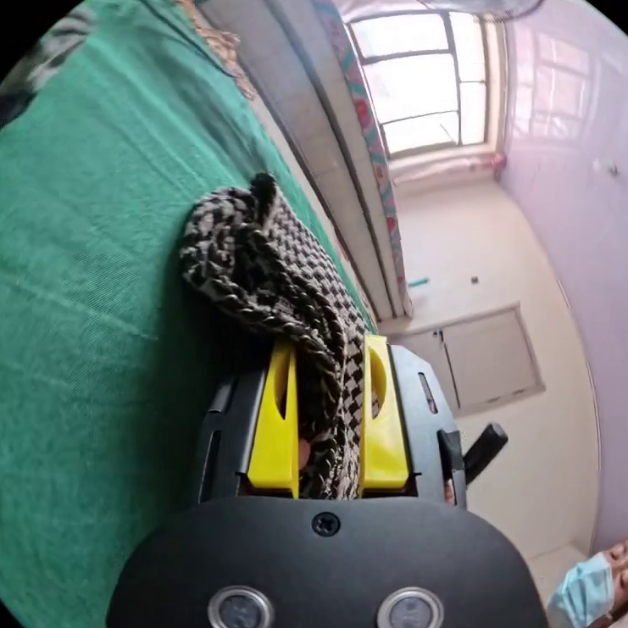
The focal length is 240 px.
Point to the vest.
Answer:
[263,258]

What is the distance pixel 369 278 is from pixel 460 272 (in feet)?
5.217

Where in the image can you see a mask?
(593, 589)

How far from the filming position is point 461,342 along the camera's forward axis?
268.8 cm

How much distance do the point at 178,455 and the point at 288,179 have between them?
1.807 feet

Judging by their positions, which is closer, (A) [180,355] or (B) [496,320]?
(A) [180,355]

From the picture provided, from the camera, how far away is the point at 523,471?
1.759 metres

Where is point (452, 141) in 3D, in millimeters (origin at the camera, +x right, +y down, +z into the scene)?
(2026, -2735, 2771)

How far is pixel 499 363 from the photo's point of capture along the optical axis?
239.3cm

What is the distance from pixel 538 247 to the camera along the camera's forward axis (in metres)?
2.509

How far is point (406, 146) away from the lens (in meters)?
2.979

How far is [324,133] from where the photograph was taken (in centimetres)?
108.1

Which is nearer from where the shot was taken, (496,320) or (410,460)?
(410,460)

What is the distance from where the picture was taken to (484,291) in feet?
8.935

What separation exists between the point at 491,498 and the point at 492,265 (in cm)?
310.5

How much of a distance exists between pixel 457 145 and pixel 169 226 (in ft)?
14.261

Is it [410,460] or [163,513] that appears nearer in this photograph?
[410,460]

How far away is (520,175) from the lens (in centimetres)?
241.5

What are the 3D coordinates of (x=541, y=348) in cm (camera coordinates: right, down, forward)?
(292.7, 35.3, 217.9)

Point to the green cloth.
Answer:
(51, 309)
